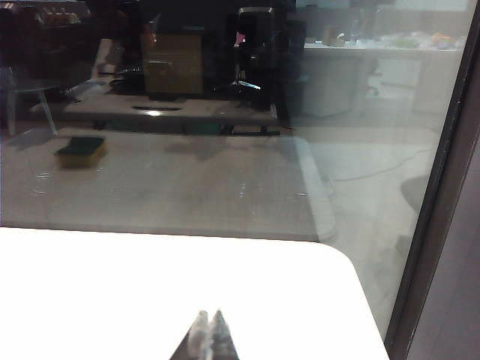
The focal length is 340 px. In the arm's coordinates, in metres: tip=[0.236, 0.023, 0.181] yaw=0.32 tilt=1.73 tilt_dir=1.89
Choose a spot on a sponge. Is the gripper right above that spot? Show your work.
Sponge: pixel (84, 151)
Going straight down, the gripper lands: below the picture
Error right in the picture ≈ -0.205 m
Error up in the picture ≈ 0.350 m
Picture right, in the arm's axes = (cos(yaw), sin(yaw)) = (cos(0.32), sin(0.32)) = (0.949, 0.315)
Picture up, in the arm's axes = (-sin(yaw), cos(yaw)) = (-0.315, 0.949)
Move = error right × picture right + error up × picture up = -0.205 × (0.949, 0.315) + 0.350 × (-0.315, 0.949) = (-0.305, 0.268) m
Target = tip + move = (0.236, 0.023) + (-0.305, 0.268) = (-0.069, 0.291) m
Distance to move = √((-0.305)² + 0.268²) = 0.406 m
Lined up (within 0.02 m)? 0.406 ≥ 0.02, so no
